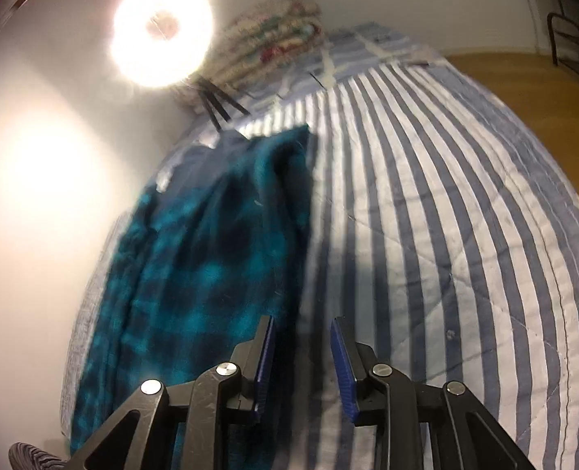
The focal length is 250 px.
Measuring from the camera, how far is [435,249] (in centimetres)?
15.1

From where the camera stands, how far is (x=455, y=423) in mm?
43

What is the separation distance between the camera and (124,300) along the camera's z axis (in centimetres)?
31.3

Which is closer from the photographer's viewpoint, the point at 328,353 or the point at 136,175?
the point at 328,353

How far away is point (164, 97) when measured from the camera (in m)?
0.935

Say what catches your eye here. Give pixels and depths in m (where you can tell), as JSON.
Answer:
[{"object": "striped cover", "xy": [439, 226], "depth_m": 0.158}, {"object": "folded floral blanket", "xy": [271, 38]}, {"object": "black rack", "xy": [573, 51]}, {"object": "bright ring light", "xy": [161, 30]}]

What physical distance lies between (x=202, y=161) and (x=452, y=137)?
0.421 metres

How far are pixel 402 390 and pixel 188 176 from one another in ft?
1.592

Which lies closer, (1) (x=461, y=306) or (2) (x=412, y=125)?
(1) (x=461, y=306)

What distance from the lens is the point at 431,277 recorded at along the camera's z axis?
14.2 centimetres

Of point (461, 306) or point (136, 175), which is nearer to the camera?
point (461, 306)

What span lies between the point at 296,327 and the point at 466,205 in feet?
0.520

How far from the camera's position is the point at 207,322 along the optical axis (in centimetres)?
21.3

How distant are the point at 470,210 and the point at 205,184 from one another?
364mm

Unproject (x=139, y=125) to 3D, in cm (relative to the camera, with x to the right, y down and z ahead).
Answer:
(-61.8, -46.4, 82.8)

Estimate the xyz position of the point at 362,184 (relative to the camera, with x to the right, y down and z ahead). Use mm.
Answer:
(68, -49, 228)

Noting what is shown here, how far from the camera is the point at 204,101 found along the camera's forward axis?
56.5cm

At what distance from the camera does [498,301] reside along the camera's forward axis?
0.351 ft
